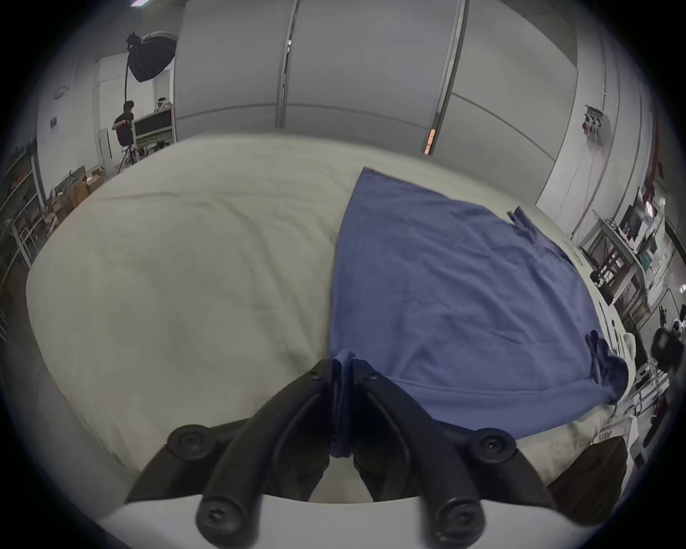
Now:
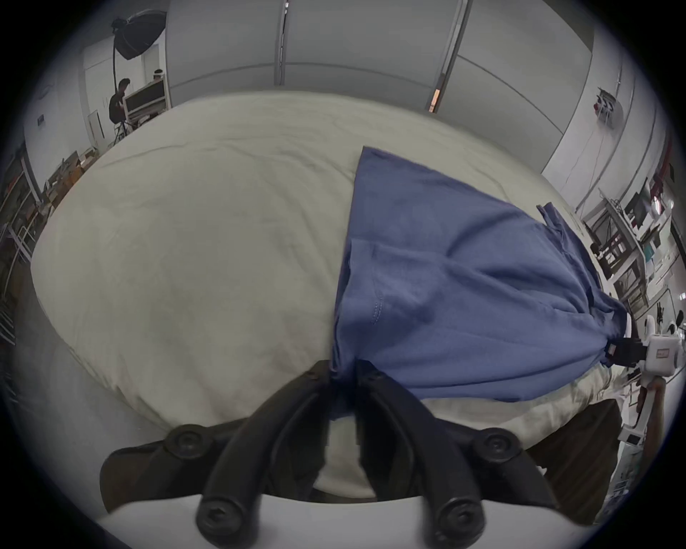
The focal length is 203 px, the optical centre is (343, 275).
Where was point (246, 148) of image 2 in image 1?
[236, 207]
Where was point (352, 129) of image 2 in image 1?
[348, 184]
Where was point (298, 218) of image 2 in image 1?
[286, 305]
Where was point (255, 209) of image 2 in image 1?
[241, 291]
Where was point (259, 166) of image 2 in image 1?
[247, 232]
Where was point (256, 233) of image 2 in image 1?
[241, 322]
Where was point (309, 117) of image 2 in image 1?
[305, 168]
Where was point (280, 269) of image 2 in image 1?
[267, 368]
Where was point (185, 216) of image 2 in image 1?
[169, 289]
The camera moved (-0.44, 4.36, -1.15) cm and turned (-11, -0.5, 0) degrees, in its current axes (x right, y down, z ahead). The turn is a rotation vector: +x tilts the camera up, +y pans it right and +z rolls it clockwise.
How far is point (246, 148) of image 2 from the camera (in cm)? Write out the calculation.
In image 1: (236, 207)
Lens distortion: too large to triangulate
Depth by eye ≈ 22.6 cm
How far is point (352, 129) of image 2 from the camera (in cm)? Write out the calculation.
In image 1: (348, 184)
Lens distortion: too large to triangulate
Depth by eye ≈ 30.0 cm
